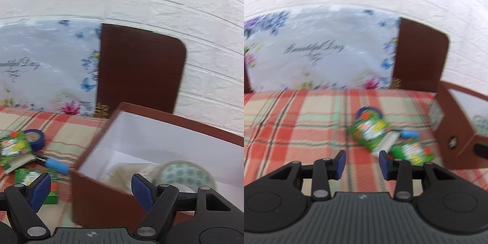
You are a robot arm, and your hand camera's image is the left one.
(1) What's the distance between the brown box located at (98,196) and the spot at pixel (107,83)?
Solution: approx. 32.3 centimeters
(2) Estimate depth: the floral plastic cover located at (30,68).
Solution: approx. 42.5 centimeters
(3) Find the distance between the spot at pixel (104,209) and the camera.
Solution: approx. 17.2 centimeters
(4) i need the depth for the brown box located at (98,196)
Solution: approx. 16.2 centimeters
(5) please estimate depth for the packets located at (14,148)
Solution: approx. 27.0 centimeters
